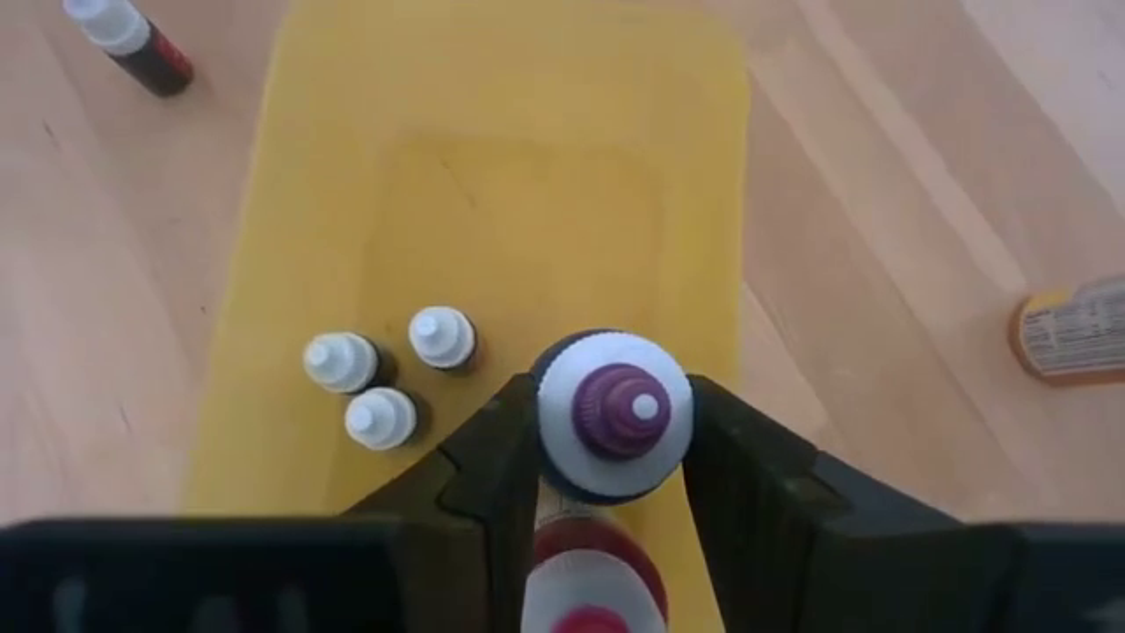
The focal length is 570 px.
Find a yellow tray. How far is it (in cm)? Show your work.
Location: (498, 176)
Opposite edges: (238, 249), (737, 272)
Span in the image = √((737 - 238)² + (272 - 249)²) = 500 px
Actual span ≈ 18.0 cm
Depth = focal length × actual span / span in the image = 570 × 18.0 / 500 = 20.5 cm
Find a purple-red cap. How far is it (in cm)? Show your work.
Location: (623, 407)
Opposite edges: (572, 412), (668, 412)
Span in the image = 668 - 572 = 96 px
Actual span ≈ 1.5 cm
Depth = focal length × actual span / span in the image = 570 × 1.5 / 96 = 8.9 cm
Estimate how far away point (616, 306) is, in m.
0.201
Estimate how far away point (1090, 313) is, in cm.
17.5
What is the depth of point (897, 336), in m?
0.201
